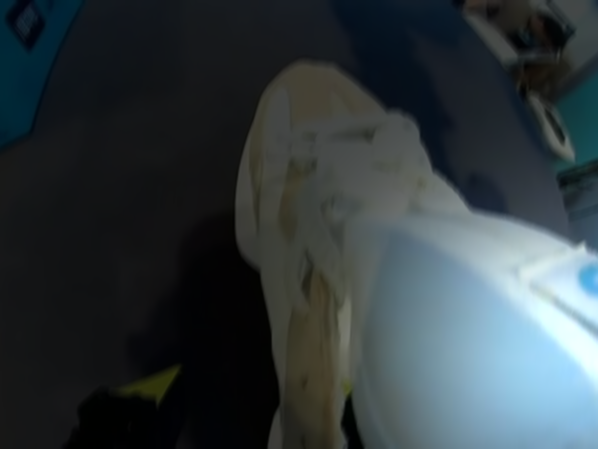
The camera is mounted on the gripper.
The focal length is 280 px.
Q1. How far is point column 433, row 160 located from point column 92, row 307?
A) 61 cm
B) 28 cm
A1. B

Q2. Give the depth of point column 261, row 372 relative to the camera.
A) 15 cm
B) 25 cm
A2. A

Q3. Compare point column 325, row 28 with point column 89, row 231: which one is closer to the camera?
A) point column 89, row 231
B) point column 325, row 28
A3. A

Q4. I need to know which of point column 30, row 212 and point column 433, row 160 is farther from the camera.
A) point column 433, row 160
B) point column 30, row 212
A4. A

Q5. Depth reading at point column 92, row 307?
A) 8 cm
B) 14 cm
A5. B

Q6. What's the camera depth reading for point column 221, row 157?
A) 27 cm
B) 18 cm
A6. B

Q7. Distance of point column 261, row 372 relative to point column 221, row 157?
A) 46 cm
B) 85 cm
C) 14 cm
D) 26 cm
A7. C

